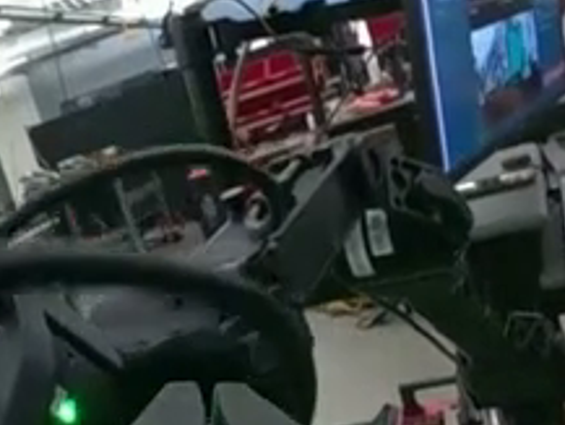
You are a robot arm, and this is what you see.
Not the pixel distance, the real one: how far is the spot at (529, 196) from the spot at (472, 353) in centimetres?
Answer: roughly 61.9 centimeters
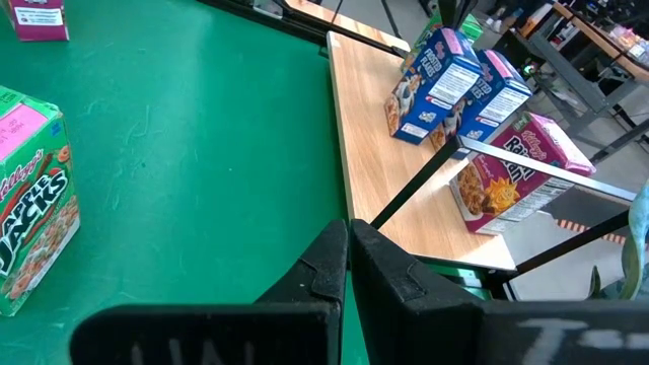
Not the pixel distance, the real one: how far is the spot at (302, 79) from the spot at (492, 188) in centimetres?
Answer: roughly 30.9 centimeters
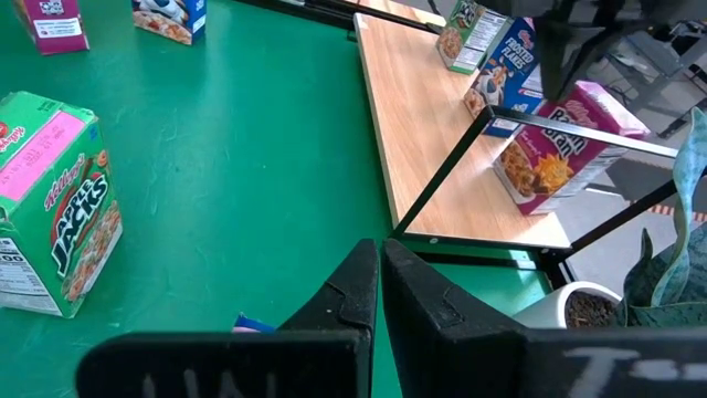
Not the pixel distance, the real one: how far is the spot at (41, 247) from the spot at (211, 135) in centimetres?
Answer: roughly 21.3 centimeters
